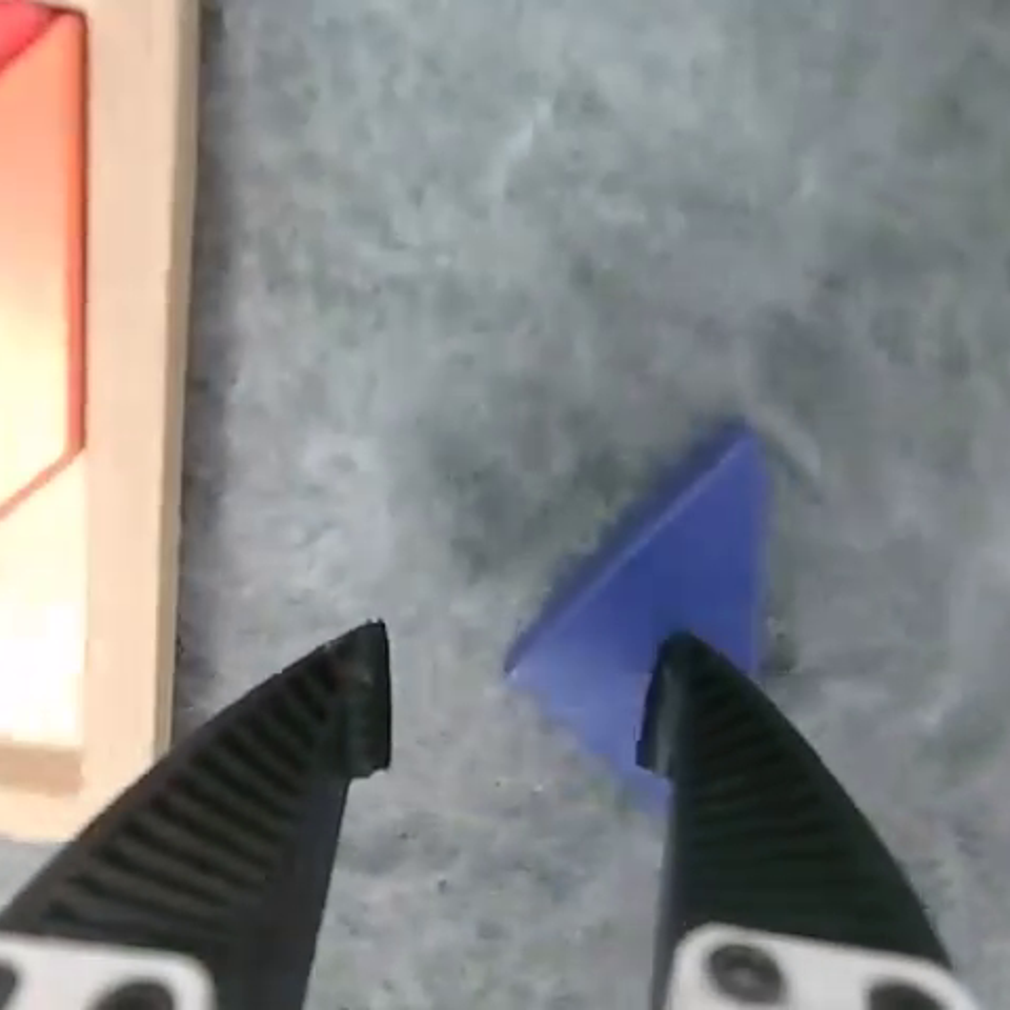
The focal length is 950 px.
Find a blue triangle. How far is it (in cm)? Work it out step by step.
Position in the image: (682, 567)
Endpoints: (577, 738), (767, 524)
Size in the image = √((767 − 577)² + (738 − 524)²) = 286 px
True size ≈ 4.1 cm
Distance from the camera = focal length × true size ÷ size in the image = 950 × 4.1 ÷ 286 = 13.6 cm
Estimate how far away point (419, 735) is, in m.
0.146
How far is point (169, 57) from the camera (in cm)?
10.1
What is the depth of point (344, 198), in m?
0.114
